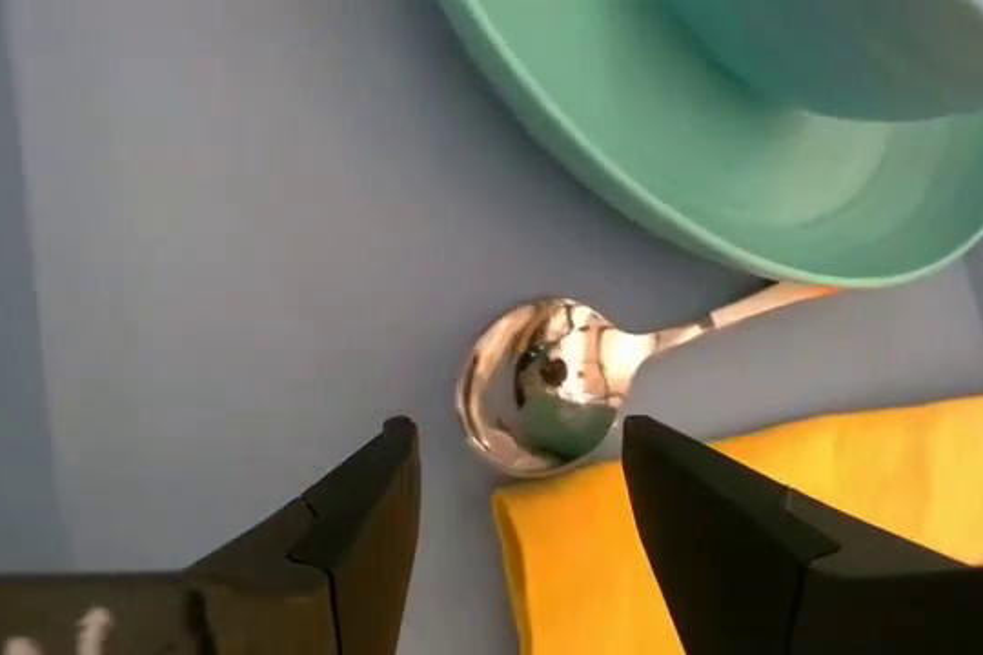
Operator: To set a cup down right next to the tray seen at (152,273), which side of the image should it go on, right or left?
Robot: left
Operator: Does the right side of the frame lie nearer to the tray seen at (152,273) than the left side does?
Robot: no
